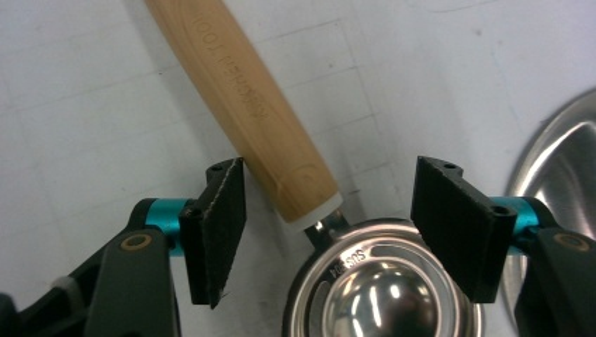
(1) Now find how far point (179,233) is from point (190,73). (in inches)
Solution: approximately 2.4 in
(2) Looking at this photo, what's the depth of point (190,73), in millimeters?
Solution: approximately 99 mm
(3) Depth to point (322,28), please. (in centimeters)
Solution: approximately 11.4 cm
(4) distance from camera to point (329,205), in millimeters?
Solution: approximately 96 mm
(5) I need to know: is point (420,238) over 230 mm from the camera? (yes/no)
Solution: no
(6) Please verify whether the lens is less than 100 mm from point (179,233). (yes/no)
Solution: yes
